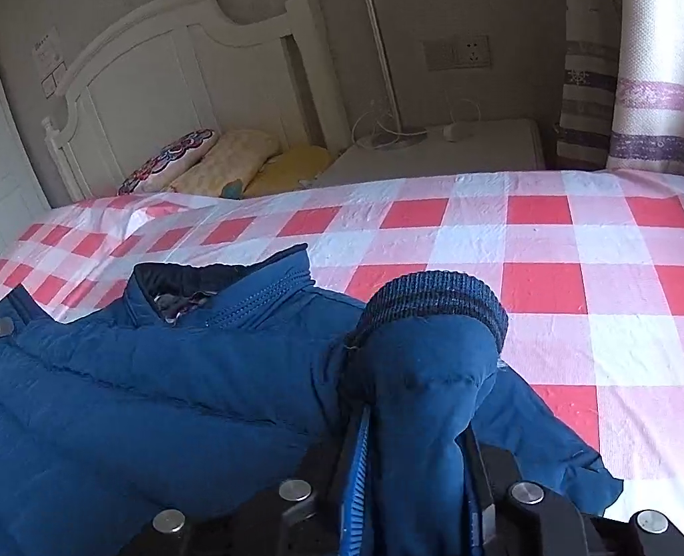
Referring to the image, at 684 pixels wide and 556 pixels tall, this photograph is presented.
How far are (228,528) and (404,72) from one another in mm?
1160

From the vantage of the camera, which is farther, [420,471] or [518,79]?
[518,79]

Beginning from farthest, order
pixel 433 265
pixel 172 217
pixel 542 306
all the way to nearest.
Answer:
pixel 172 217, pixel 433 265, pixel 542 306

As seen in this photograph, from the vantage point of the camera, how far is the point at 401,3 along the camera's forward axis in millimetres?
914

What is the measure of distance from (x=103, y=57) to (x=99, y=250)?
117.6cm

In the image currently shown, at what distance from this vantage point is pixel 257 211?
1.656 ft

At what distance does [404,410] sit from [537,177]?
0.354 m

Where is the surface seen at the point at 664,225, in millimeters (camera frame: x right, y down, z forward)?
(257, -49, 256)

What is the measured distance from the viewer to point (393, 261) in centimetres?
32.1

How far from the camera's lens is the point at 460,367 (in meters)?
0.109

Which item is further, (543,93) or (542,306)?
(543,93)

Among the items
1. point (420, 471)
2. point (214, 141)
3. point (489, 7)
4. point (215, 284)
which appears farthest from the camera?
point (214, 141)

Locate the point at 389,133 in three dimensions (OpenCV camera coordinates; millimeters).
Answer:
(123, -406, 1106)

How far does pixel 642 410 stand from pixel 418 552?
5.68 inches

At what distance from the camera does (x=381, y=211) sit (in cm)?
40.2

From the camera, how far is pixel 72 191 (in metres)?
1.820

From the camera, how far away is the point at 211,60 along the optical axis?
1.157 metres

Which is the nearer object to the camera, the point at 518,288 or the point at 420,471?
the point at 420,471

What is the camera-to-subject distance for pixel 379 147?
1.034 meters

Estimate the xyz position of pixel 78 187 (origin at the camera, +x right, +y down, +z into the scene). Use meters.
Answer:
(-1.378, -0.486, 1.778)

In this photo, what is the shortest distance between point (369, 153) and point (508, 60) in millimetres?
449

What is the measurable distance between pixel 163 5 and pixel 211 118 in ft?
1.520

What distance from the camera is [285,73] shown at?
3.654ft
